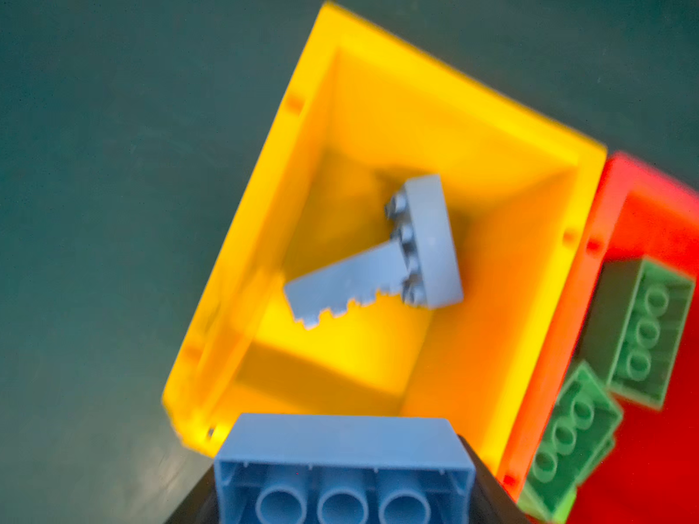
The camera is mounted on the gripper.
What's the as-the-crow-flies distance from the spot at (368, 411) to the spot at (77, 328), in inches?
7.1 in
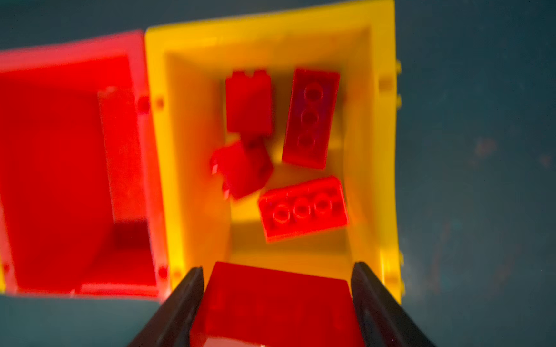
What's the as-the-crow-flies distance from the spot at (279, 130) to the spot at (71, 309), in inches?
11.5 in
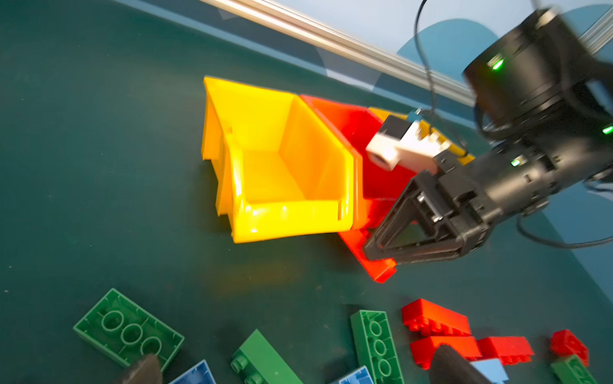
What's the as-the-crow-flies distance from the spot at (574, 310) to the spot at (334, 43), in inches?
23.7 in
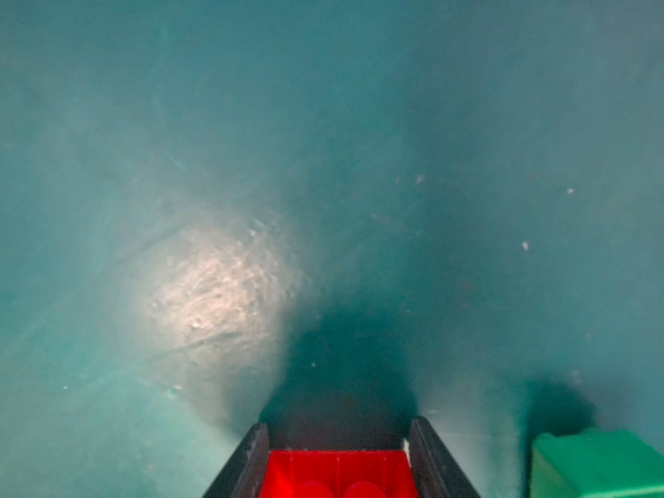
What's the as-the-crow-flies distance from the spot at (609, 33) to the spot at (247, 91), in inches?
3.7 in
